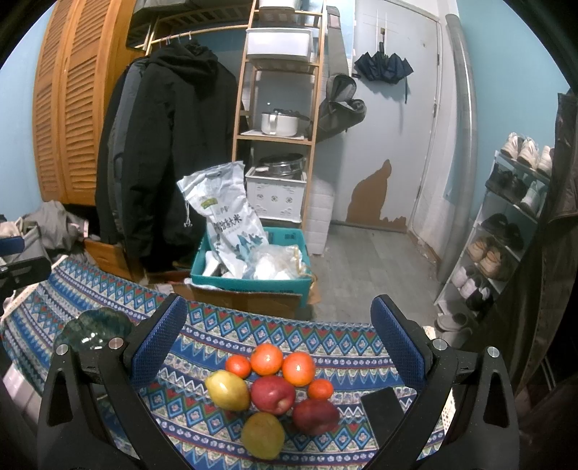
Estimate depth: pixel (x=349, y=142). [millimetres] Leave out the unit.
1442
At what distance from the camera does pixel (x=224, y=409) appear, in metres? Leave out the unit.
0.269
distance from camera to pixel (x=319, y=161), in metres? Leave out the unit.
1.082
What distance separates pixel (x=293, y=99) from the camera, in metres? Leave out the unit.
0.929
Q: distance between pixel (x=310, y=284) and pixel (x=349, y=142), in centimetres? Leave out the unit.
121.2
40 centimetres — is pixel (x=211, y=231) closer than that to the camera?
Nope
